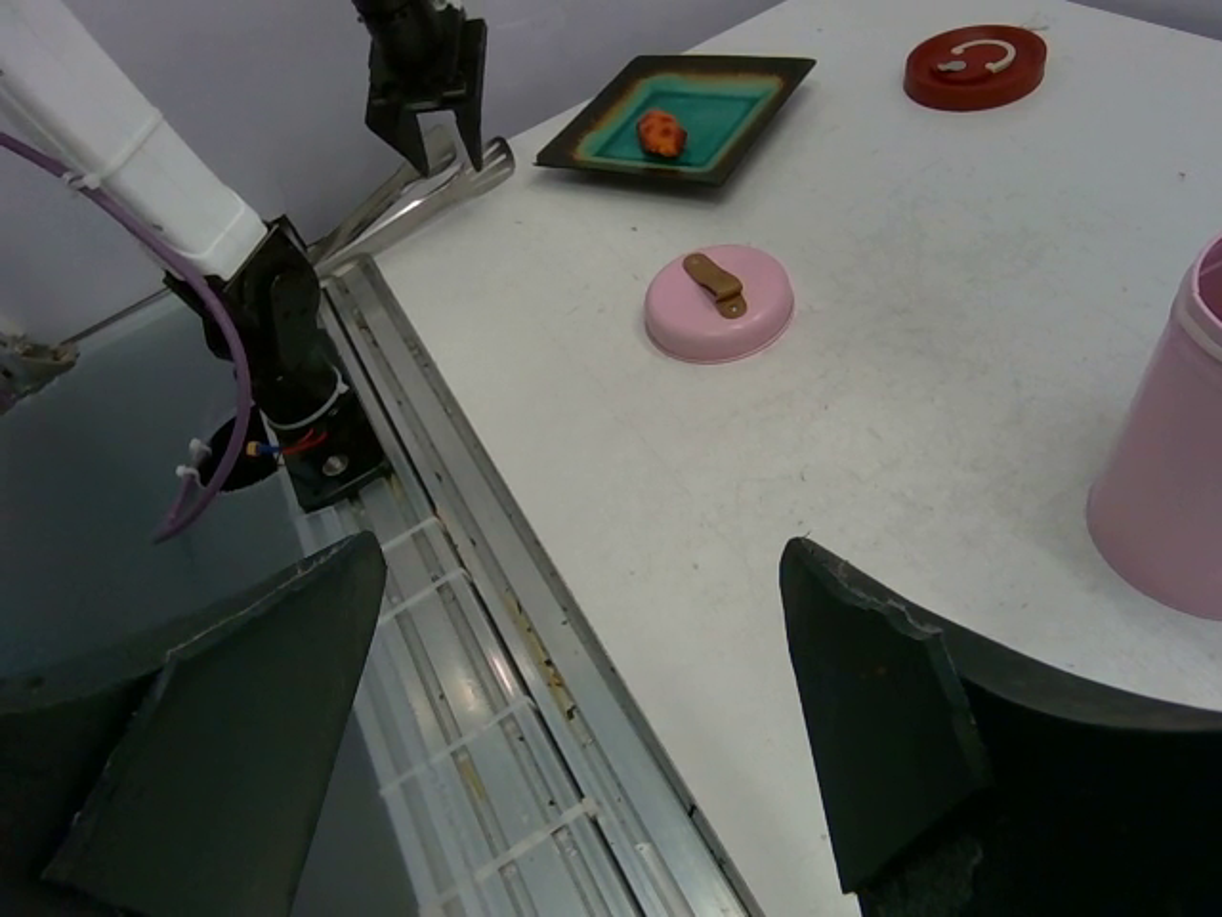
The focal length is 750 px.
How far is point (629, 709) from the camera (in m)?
0.397
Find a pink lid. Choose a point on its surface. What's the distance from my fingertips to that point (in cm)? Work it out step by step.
Where the fingertips would meet: pixel (579, 553), depth ≈ 14.9 cm
Pink lid: pixel (684, 323), depth ≈ 52.8 cm
Forward = object depth − fingertip depth = 52.8 − 14.9 = 37.9 cm
Right of the fingertips ≈ 5.8 cm
Down from the fingertips ≈ -11.9 cm
Total distance = √(forward² + right² + down²) = √(37.9² + 5.8² + (-11.9)²) = 40.1 cm
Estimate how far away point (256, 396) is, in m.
0.541
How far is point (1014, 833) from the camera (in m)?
0.066
